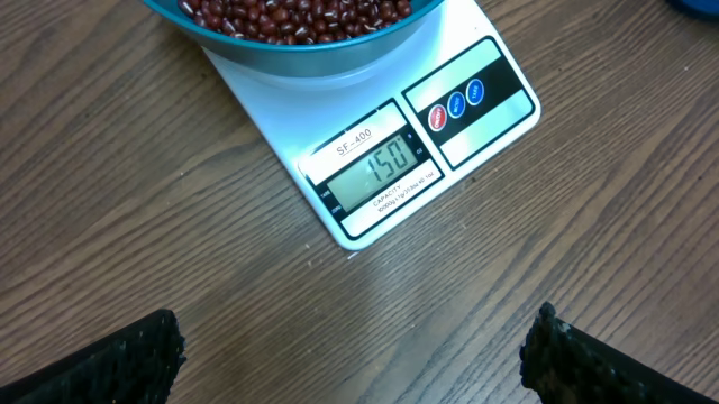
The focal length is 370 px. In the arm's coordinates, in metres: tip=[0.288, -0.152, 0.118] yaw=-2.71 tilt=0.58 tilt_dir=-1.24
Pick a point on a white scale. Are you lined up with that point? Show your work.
White scale: pixel (380, 130)
Spot straight below the gripper: (345, 284)
Error right in the image ≈ 0.018 m
Error up in the image ≈ 0.089 m
Image right, in the arm's axes = (cos(yaw), sin(yaw)) = (cos(-2.71), sin(-2.71)) = (-0.908, -0.418)
Image up, in the arm's axes = (-sin(yaw), cos(yaw)) = (0.418, -0.908)
Move = error right × image right + error up × image up = 0.018 × (-0.908, -0.418) + 0.089 × (0.418, -0.908) = (0.021, -0.088) m
Goal = tip + move = (0.288, -0.152) + (0.021, -0.088) = (0.309, -0.240) m
Distance to move = √(0.021² + (-0.088)²) = 0.090 m
Lined up (within 0.02 m)? 0.090 ≥ 0.02, so no
